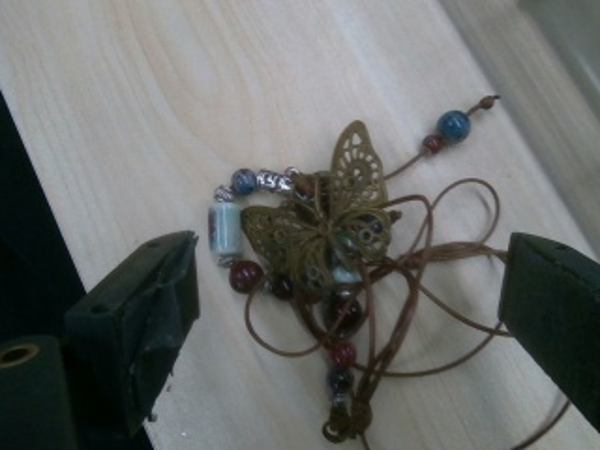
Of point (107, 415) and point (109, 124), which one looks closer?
point (107, 415)

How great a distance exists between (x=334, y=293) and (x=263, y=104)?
0.064 meters

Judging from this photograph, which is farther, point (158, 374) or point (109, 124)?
point (109, 124)

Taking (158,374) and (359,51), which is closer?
(158,374)

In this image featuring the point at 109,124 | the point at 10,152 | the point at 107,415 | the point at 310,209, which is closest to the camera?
the point at 107,415

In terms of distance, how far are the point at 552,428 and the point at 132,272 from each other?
0.120m

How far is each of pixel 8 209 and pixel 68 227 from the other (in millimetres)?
56

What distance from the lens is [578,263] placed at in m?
0.074

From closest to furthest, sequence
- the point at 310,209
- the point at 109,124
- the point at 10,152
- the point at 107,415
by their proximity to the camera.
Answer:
the point at 107,415 < the point at 310,209 < the point at 109,124 < the point at 10,152

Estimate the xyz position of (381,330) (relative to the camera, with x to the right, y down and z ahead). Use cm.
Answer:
(2.4, 3.1, 11.9)

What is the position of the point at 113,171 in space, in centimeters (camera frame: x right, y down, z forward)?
(-6.0, -1.7, 13.1)

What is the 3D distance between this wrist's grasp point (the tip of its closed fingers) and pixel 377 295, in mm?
20

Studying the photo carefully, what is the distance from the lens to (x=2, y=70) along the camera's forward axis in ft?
0.453

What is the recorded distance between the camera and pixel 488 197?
4.80 inches

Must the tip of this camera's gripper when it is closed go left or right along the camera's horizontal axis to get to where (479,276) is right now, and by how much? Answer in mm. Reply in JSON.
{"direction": "right", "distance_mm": 41}

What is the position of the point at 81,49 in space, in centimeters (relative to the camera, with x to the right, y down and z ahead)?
(-7.3, -5.9, 13.7)

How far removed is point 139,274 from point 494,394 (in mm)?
103

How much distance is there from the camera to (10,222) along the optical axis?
16.6 cm

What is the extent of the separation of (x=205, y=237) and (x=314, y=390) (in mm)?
56

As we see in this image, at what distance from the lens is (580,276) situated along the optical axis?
69 mm

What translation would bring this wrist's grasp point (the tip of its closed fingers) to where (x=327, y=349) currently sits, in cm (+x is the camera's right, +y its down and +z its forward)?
(-0.4, 2.9, 0.5)

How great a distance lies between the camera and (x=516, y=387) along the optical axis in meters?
0.115

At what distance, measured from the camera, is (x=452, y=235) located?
121mm

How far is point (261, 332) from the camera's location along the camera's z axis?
122 mm

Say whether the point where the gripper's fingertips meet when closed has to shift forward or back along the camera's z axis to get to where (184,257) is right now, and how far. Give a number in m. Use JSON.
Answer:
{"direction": "back", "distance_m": 0.026}

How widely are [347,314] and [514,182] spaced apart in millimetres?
65

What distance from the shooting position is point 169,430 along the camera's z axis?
12.1 centimetres
